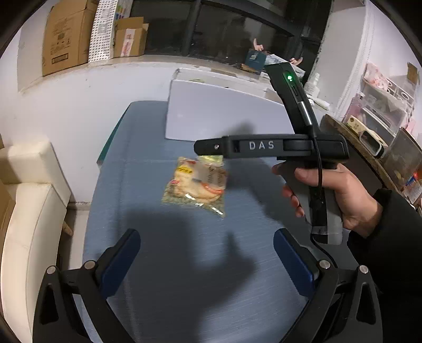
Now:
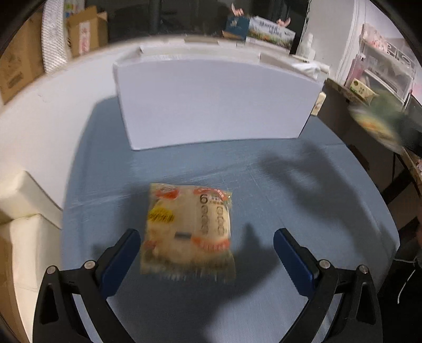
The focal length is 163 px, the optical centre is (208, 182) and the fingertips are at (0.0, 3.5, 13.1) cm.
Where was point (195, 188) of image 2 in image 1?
[208, 163]
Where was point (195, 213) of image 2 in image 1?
[205, 173]
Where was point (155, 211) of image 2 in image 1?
[181, 167]
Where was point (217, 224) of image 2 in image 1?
[218, 181]
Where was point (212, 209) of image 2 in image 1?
[216, 174]
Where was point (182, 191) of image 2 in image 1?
[199, 162]
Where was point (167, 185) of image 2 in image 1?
[190, 159]
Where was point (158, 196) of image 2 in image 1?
[184, 161]
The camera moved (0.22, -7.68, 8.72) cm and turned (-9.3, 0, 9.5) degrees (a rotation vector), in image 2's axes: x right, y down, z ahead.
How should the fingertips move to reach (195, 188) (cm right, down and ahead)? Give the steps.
Match in image 1: (208, 163)
Lens distortion: small
Without the rotation = (208, 163) rotated by (9.3, 0, -9.5) degrees = (203, 136)
Disparity in y = 136 - 188 = -52 px
Pixels from centre = 136 - 182 = -46 px
Depth = (focal length * move down - pixels from centre * move ahead) / disparity = (163 * (-7.68) - (-46) * 8.72) / (-52) = (-1251.84 - (-401.12)) / (-52) = -850.72 / (-52) = 16.4 cm
Right of the camera = (x - centre x) * depth / focal length = (195 - 208) * 16.4 / 163 = -1.3 cm
Down from the camera = (y - centre y) * depth / focal length = (188 - 182) * 16.4 / 163 = 0.6 cm
Offset = (right, down, depth) - fingertips = (-1.3, 0.6, 16.4) - (0.0, 3.5, 13.1) = (-1.3, -2.9, 3.3) cm
Would closing now pinch that exact spot? no
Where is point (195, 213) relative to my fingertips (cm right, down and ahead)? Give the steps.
Match in image 1: (205, 173)
Lens distortion: small
Without the rotation = (205, 173) rotated by (9.3, 0, -9.5) degrees = (201, 147)
Disparity in y = 147 - 213 = -66 px
Pixels from centre = 147 - 182 = -35 px
Depth = (focal length * move down - pixels from centre * move ahead) / disparity = (163 * (-7.68) - (-35) * 8.72) / (-66) = (-1251.84 - (-305.2)) / (-66) = -946.64 / (-66) = 14.3 cm
Right of the camera = (x - centre x) * depth / focal length = (195 - 208) * 14.3 / 163 = -1.1 cm
Down from the camera = (y - centre y) * depth / focal length = (213 - 182) * 14.3 / 163 = 2.7 cm
Offset = (right, down, depth) - fingertips = (-1.1, 2.7, 14.3) - (0.0, 3.5, 13.1) = (-1.1, -0.8, 1.2) cm
Would closing now pinch that exact spot? maybe
